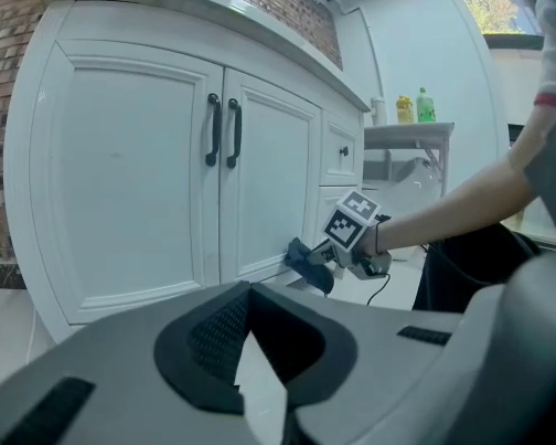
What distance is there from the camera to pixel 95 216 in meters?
0.154

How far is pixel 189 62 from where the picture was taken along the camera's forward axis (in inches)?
6.87

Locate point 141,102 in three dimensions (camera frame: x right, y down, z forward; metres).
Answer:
(-0.195, -0.174, 0.154)

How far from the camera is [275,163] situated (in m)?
0.360

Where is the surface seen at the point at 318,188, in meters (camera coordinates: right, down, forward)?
(0.122, -0.100, 0.492)

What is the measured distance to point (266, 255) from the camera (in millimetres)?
412

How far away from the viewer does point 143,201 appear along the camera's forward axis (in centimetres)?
20.1

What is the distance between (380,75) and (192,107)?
6.440ft

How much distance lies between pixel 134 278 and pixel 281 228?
0.333 meters

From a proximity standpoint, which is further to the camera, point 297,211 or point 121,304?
point 297,211

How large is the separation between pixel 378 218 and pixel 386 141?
106.1 centimetres

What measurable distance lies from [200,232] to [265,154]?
0.685 feet

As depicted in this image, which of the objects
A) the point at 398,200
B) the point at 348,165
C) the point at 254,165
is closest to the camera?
the point at 254,165

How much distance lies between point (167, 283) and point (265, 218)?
0.789ft

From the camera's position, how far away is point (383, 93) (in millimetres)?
1233

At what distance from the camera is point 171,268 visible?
25.5 cm

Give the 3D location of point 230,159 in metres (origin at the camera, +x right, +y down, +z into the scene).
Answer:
(-0.086, -0.114, 0.278)

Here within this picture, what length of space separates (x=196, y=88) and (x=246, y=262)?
0.361 meters

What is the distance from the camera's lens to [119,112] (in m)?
0.137

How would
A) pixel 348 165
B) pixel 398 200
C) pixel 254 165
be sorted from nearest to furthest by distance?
pixel 254 165
pixel 348 165
pixel 398 200

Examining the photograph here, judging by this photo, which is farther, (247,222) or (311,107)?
(311,107)

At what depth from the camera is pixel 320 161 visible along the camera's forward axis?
47.4cm

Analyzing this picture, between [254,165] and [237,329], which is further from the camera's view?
[254,165]
